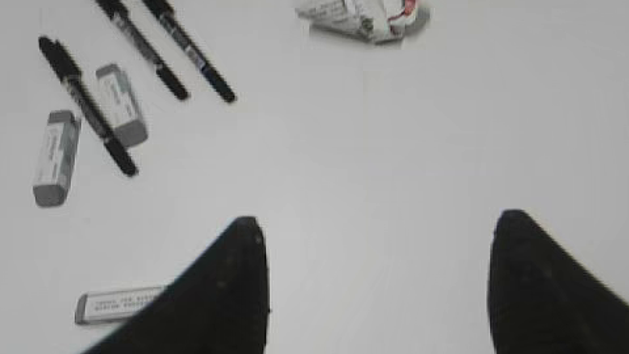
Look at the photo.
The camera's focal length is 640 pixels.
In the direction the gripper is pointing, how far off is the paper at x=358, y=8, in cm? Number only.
30.6
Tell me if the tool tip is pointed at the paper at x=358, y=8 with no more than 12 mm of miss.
Nope.
